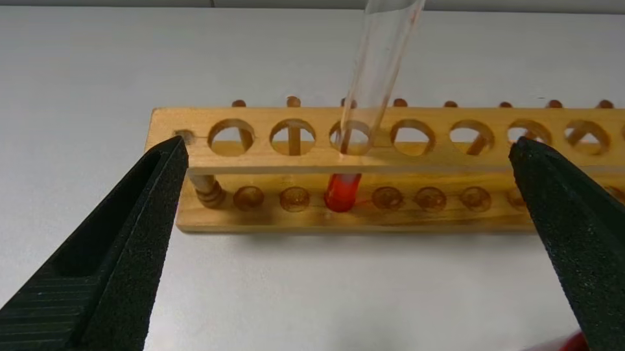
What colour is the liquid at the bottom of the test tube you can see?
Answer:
Red
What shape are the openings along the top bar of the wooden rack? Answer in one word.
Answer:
Round
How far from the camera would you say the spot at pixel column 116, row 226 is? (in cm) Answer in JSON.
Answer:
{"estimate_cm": 8.8}
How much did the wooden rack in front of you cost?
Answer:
Can't tell from a photo
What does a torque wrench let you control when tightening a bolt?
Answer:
How much torque is applied
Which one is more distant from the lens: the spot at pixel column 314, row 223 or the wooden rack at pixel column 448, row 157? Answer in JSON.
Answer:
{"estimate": "spot at pixel column 314, row 223"}
